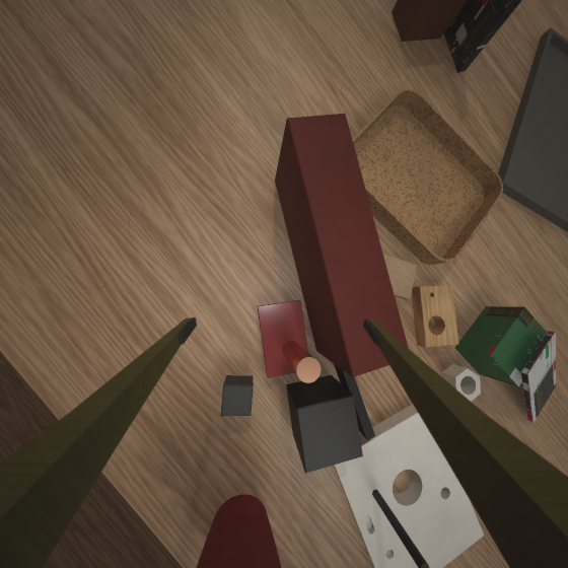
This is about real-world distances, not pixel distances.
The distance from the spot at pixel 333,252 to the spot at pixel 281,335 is 101 millimetres.
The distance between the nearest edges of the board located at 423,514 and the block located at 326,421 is 23 millimetres.
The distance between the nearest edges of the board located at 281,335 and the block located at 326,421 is 14 millimetres.
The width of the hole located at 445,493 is 12 millimetres.
